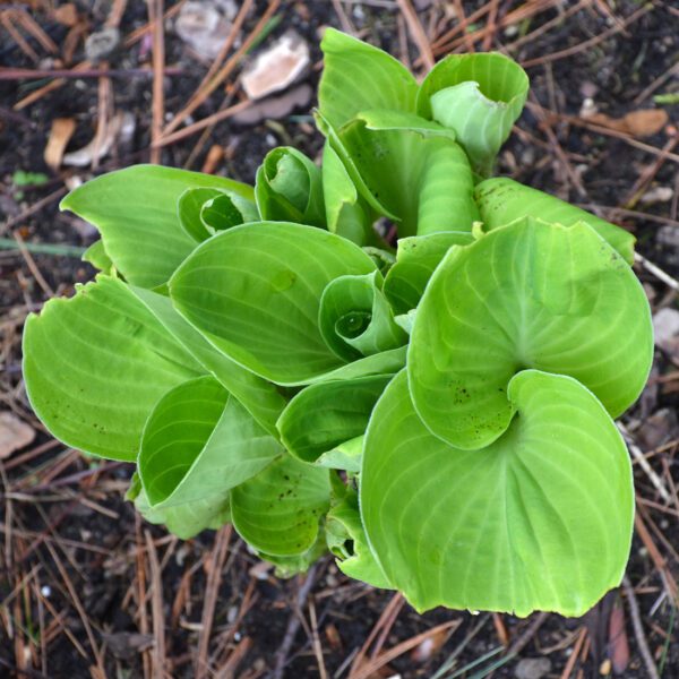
the curled leaf at pixel [475, 101] distance from lens (cm): 59.5
range to the plant crown (cm): 57.0
the plant crown at pixel [363, 351] → the curled leaf at pixel [475, 101] length (cm): 13.7
the surface at [257, 402] ↔ the green leaf at pixel [500, 504] distance (cm): 12.3
